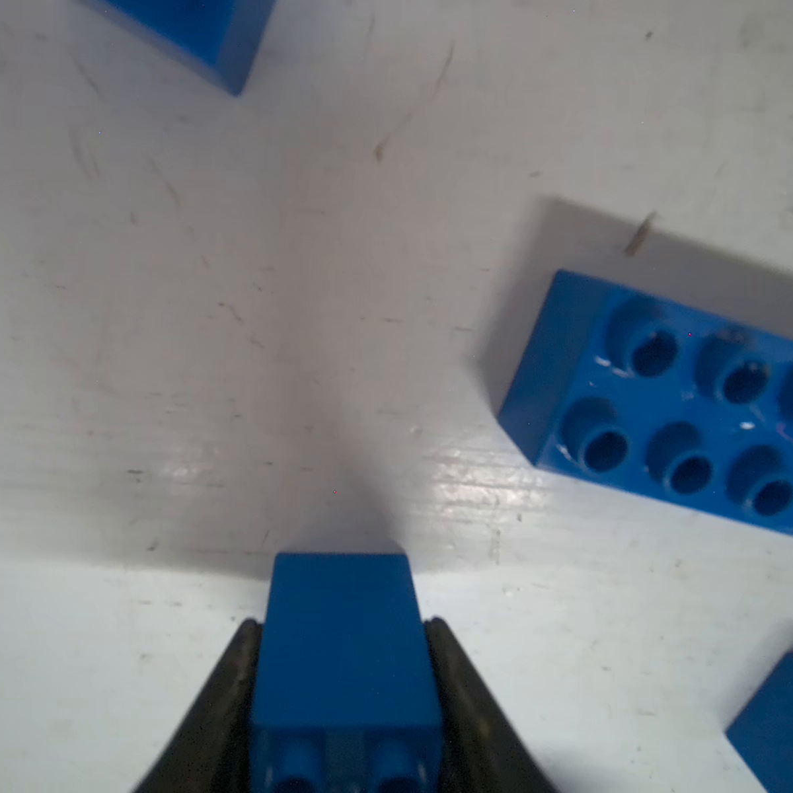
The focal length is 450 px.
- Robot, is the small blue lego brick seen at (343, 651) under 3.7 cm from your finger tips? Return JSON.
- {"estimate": true}
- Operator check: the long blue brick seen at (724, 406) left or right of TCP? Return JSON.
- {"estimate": "right"}
